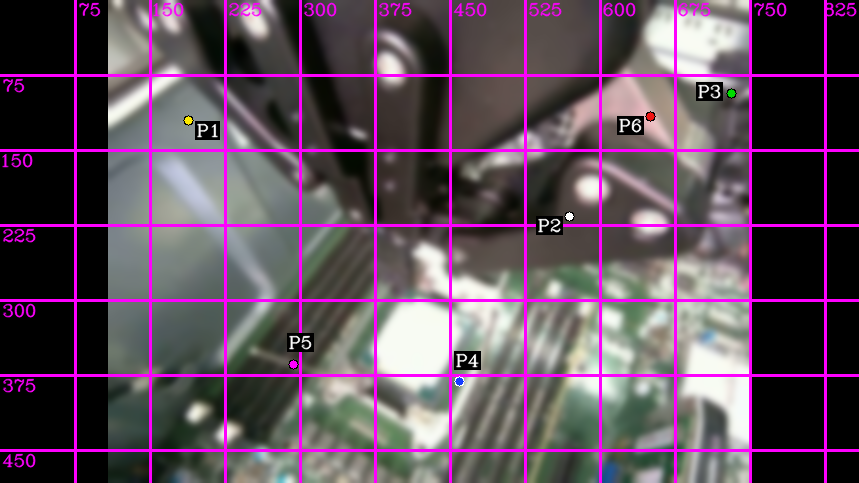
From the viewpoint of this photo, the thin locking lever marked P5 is 21.8 cm away.
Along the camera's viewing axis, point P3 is 23.3 cm out.
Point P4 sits 21.9 cm from the camera.
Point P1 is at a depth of 14.9 cm.
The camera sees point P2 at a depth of 7.8 cm.
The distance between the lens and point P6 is 6.3 cm.
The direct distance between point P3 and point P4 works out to 23.2 cm.
